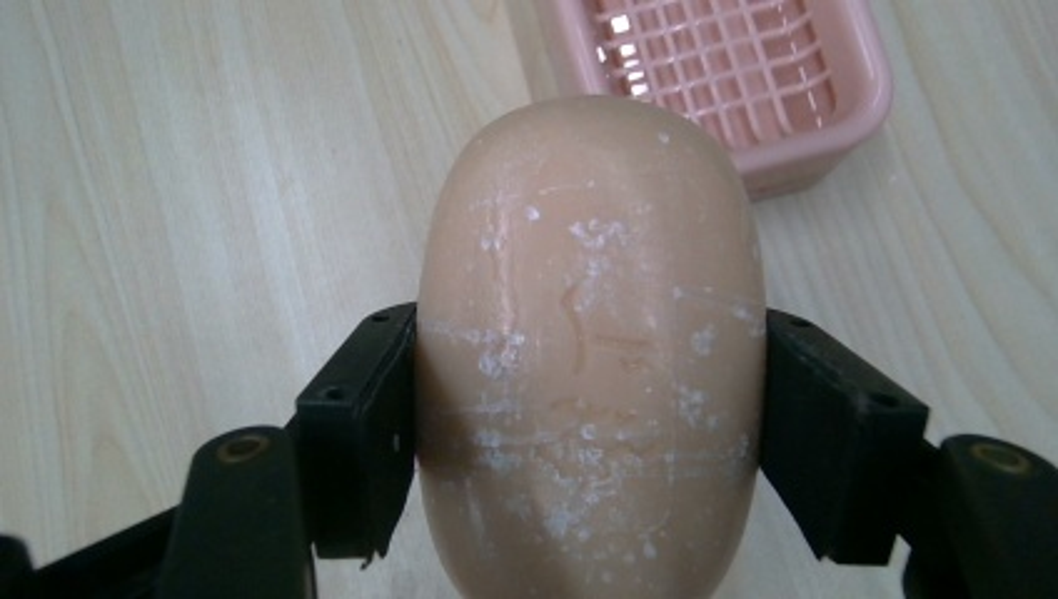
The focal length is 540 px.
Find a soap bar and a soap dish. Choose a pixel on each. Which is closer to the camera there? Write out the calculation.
Soap bar: at (590, 343), depth: about 6.7 cm
Soap dish: at (769, 68), depth: about 16.5 cm
Compare the depths: 6.7 < 16.5
Closer to the camera: soap bar
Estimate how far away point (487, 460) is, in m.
0.071
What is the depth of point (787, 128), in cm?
16.1
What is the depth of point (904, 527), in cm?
6.6
